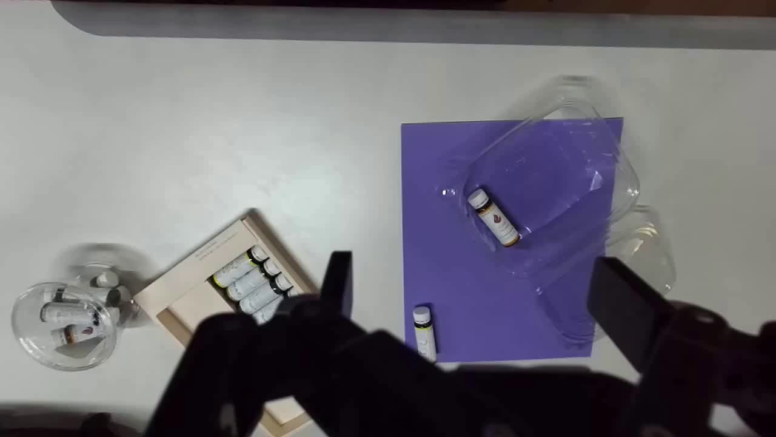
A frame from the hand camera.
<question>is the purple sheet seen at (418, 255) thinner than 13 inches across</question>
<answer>yes</answer>
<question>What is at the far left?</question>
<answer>It is a clear, round container with small vials in it.</answer>
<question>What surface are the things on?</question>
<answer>They are on a plain, pale grey-white surface.</answer>
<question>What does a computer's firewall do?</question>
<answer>It filters network traffic to block unwanted connections.</answer>
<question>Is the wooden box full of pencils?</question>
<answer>No, it holds small bottles.</answer>
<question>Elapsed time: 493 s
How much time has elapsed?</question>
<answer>493 seconds have elapsed.</answer>
